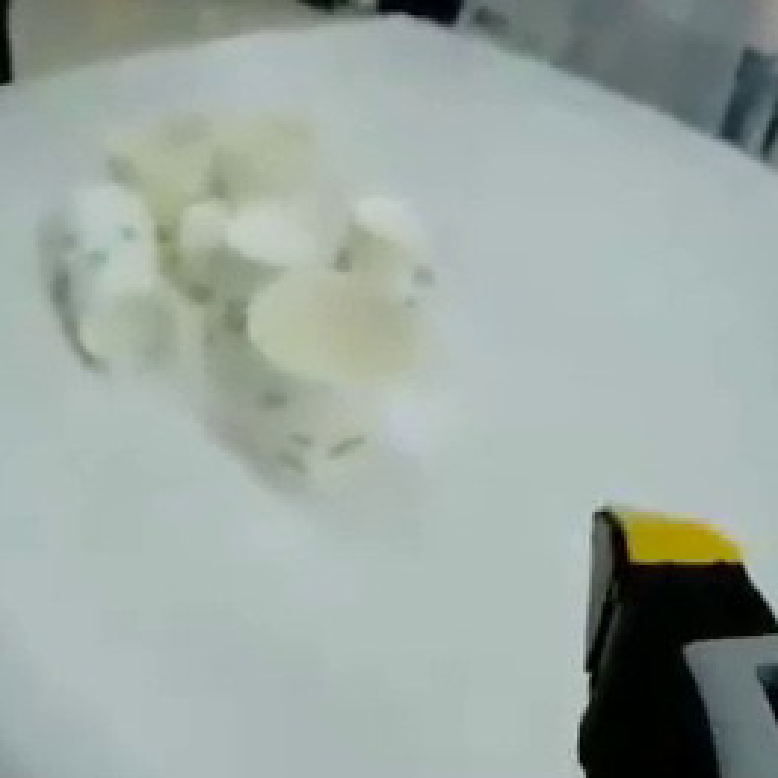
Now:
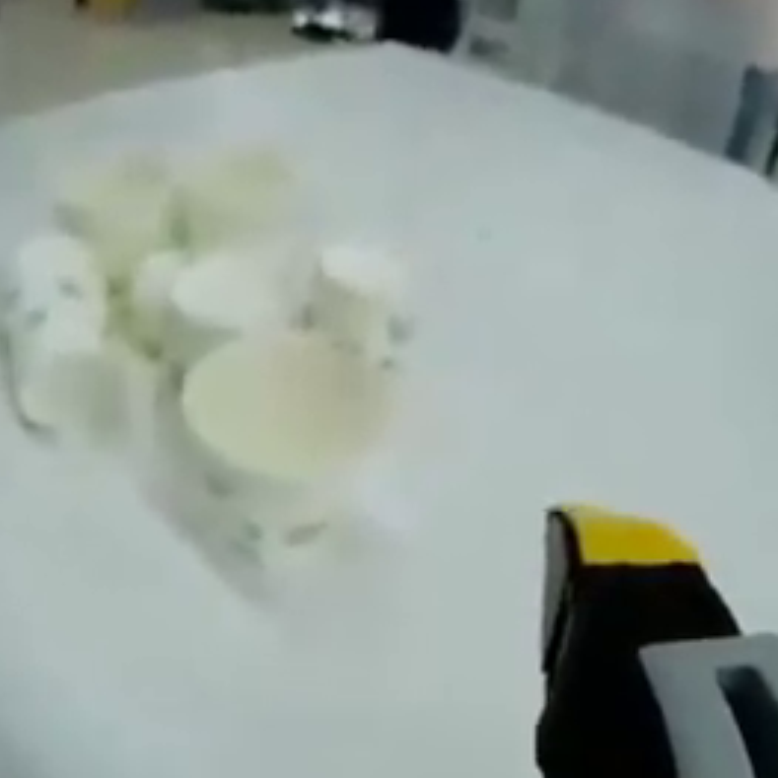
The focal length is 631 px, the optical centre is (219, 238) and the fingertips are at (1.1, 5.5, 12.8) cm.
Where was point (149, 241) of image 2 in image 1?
[190, 193]
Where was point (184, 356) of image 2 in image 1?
[239, 292]
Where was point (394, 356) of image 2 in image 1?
[419, 297]
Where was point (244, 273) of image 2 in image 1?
[286, 220]
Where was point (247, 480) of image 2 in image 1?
[305, 390]
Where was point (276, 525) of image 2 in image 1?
[322, 436]
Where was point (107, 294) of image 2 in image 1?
[158, 239]
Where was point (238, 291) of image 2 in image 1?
[282, 235]
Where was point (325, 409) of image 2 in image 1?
[362, 337]
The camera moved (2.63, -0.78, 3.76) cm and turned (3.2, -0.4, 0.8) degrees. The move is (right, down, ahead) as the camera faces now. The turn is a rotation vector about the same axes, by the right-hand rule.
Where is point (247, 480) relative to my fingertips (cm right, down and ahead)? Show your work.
In image 1: (305, 390)
Lens distortion: small
Without the rotation = (305, 390) rotated by (-3.2, 0.4, -0.8) degrees = (313, 427)
Parallax in x = 313 − 247 = 66 px
Pixels from centre = 313 − 219 = 94 px
Depth = (focal length × move right − pixels from centre × move ahead) ÷ parallax = (631 × 2.63 − 94 × 3.76) ÷ 66 = (1659.53 − 353.44) ÷ 66 = 1306.09 ÷ 66 = 19.8 cm
Right of the camera ≈ 0.9 cm
Down from the camera ≈ 8.0 cm
From the fingertips = (right, down, depth) − fingertips = (0.9, 8.0, 19.8) − (1.1, 5.5, 12.8) = (-0.2, 2.5, 7.0) cm
Between the fingers? no
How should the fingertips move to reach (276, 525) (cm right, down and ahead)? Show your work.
In image 1: (322, 436)
Lens distortion: large, but it has little effect on this depth
Without the rotation = (322, 436) rotated by (-3.2, 0.4, -0.8) degrees = (332, 474)
Parallax in x = 332 − 276 = 56 px
Pixels from centre = 332 − 219 = 113 px
Depth = (focal length × move right − pixels from centre × move ahead) ÷ parallax = (631 × 2.63 − 113 × 3.76) ÷ 56 = (1659.53 − 424.88) ÷ 56 = 1234.65 ÷ 56 = 22.0 cm
Right of the camera ≈ 2.1 cm
Down from the camera ≈ 10.9 cm
From the fingertips = (right, down, depth) − fingertips = (2.1, 10.9, 22.0) − (1.1, 5.5, 12.8) = (1.0, 5.4, 9.2) cm
Between the fingers? no
